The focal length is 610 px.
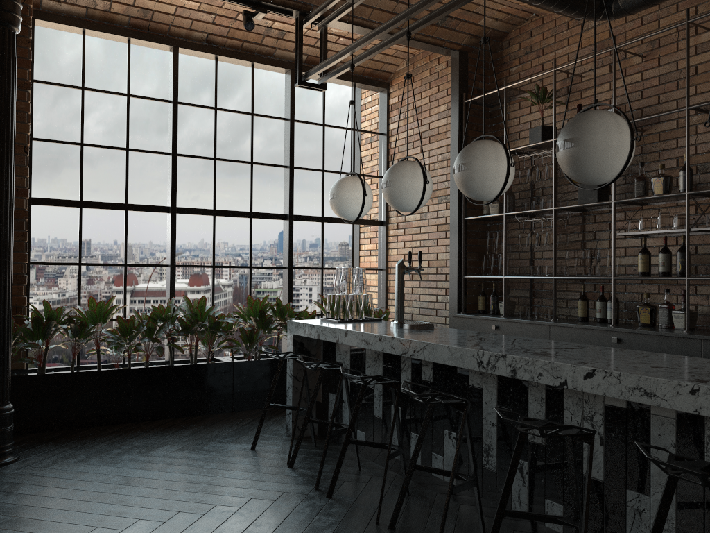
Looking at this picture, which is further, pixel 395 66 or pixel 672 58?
pixel 395 66

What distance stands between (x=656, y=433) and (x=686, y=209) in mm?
2269

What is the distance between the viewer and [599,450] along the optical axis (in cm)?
260

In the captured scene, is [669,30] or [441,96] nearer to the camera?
[669,30]

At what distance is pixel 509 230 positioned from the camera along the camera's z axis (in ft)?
19.8

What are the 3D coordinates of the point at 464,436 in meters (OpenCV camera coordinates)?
(0.59, 0.92, 3.33)

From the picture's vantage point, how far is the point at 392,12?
5.49 metres

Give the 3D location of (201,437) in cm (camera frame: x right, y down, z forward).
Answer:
(-118, 131, 472)

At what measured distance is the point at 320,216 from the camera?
6734 mm

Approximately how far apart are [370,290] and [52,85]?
379 cm

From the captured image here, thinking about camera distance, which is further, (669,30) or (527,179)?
(527,179)

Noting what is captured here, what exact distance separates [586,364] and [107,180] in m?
4.64

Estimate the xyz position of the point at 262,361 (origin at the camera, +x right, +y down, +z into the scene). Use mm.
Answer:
(-867, 893, 5762)

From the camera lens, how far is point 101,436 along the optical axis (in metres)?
4.74

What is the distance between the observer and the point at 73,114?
5.49 meters

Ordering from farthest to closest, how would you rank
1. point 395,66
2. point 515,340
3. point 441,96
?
point 395,66
point 441,96
point 515,340

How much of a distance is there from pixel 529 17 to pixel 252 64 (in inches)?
109

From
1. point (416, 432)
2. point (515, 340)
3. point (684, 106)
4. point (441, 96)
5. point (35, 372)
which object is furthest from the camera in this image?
point (441, 96)

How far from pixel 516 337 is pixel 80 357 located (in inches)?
154

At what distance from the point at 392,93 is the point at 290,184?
5.60ft

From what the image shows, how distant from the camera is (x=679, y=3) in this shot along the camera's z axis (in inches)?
180

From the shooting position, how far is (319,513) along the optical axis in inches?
127

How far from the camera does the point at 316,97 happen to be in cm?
674
